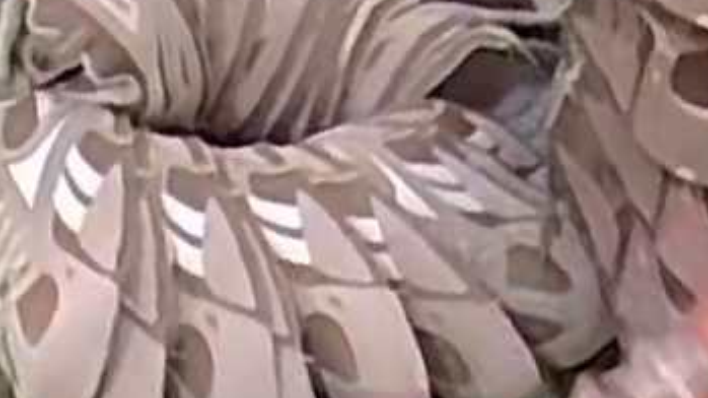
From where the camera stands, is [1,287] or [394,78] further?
[394,78]

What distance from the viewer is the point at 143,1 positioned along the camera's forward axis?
0.930 meters

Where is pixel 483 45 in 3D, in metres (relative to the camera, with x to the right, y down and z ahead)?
(0.094, -0.111, 1.058)

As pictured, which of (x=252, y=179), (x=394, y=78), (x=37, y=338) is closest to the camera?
(x=37, y=338)

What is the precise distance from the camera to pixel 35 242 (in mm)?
834

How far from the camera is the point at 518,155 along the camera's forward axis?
1049 mm

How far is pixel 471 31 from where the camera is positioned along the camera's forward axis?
1.052 metres

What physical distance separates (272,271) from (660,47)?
253 millimetres

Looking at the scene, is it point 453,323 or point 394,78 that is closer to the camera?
point 453,323

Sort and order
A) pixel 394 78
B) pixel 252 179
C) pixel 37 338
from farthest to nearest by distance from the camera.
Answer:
1. pixel 394 78
2. pixel 252 179
3. pixel 37 338

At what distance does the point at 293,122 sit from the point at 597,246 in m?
0.232

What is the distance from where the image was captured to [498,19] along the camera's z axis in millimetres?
1073

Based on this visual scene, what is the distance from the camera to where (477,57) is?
1.079 m

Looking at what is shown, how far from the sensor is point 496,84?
112.5cm

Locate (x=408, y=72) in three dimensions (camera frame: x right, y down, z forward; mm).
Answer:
(38, -89, 1030)

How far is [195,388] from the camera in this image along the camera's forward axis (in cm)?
82.0

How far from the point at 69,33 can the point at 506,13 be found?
1.161 ft

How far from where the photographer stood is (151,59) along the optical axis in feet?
3.114

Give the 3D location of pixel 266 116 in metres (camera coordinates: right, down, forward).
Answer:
(-0.059, -0.056, 1.006)

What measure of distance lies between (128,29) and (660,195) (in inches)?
13.62

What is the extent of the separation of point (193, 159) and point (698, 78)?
1.014ft

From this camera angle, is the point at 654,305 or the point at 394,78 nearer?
the point at 654,305
